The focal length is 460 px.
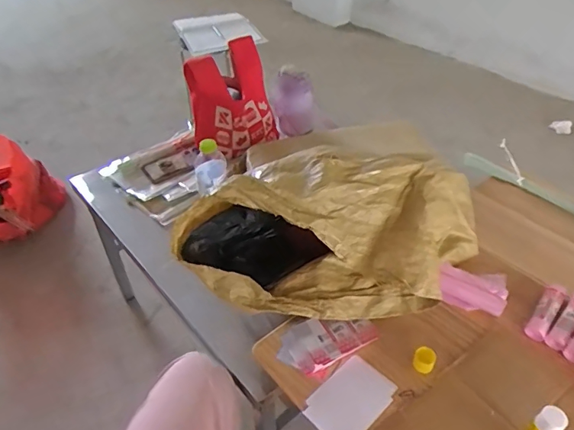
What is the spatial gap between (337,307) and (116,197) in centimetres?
78.2

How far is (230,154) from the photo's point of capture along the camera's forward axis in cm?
127.9

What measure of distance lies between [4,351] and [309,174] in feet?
6.09

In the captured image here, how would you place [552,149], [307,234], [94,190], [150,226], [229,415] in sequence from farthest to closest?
1. [552,149]
2. [94,190]
3. [150,226]
4. [307,234]
5. [229,415]

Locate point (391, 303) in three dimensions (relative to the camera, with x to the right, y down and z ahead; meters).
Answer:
(0.172, 0.145, 0.756)

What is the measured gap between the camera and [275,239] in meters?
0.83

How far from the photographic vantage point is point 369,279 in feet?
2.54

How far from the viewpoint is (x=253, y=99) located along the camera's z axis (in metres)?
1.19

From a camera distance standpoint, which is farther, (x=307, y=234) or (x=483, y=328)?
(x=307, y=234)

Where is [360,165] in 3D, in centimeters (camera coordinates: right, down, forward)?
(12.2, -8.3, 76.4)

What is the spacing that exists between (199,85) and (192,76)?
29 millimetres

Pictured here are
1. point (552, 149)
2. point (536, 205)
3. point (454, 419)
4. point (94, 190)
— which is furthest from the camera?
point (552, 149)

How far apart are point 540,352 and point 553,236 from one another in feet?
1.11

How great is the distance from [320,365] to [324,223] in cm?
22.1

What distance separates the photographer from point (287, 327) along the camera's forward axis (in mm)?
776

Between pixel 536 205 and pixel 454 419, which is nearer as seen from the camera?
pixel 454 419

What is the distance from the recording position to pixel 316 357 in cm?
71.1

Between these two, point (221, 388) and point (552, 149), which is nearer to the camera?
point (221, 388)

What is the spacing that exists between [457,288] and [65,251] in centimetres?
167.7

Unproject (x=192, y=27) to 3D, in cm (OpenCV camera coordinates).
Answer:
(-53.6, -107.1, 262.0)

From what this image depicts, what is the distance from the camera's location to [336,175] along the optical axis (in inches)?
29.24

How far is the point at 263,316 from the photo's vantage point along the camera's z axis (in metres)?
0.91

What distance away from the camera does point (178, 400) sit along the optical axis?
717 millimetres
